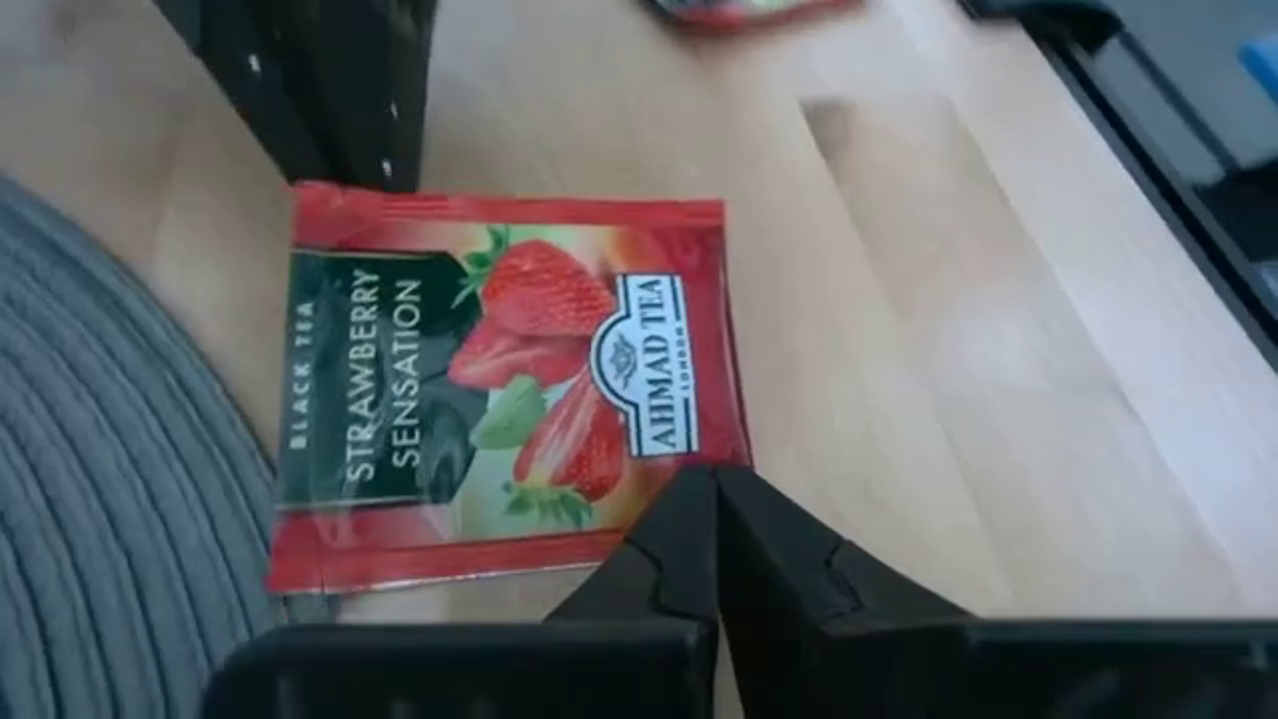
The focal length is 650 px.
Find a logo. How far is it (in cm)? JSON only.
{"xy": [641, 346], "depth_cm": 11.1}
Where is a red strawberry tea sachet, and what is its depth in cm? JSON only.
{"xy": [512, 388], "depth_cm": 10.4}
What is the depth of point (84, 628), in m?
0.079
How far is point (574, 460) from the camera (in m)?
0.102
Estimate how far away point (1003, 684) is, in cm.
3.6
